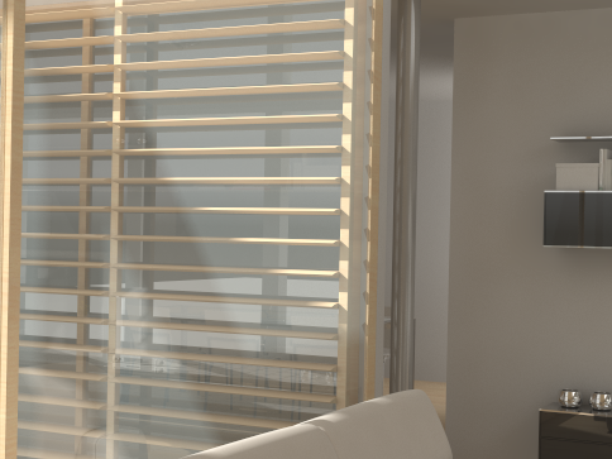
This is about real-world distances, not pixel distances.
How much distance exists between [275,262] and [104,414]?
124 cm

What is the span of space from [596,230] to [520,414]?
3.97 feet

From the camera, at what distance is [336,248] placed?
17.0 ft

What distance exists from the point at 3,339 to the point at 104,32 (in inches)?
41.1

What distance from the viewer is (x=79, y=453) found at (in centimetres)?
352

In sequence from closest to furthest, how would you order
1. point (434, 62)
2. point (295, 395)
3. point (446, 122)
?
point (295, 395) → point (434, 62) → point (446, 122)

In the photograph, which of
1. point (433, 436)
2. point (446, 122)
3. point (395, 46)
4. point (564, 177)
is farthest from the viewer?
point (446, 122)

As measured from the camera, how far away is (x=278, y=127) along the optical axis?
4.66 meters

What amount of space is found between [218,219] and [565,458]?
2.83 meters

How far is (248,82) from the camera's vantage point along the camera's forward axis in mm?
4430

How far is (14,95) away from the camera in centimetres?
323

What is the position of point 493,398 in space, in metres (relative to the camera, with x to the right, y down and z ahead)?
(1.10, 1.00, 6.56)

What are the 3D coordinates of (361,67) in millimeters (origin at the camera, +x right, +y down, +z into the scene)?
(264, -777, 5391)

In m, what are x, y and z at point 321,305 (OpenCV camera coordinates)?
(0.07, 0.34, 5.05)

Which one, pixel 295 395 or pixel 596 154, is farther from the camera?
pixel 596 154

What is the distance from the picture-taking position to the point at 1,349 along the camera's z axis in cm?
323

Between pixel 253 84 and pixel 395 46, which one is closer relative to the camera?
pixel 253 84

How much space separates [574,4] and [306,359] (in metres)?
2.69

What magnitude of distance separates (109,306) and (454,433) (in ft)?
11.5

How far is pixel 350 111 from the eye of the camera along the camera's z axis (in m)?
5.29

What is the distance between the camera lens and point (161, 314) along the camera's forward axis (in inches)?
154

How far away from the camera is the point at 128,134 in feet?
12.2

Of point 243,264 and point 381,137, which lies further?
point 381,137
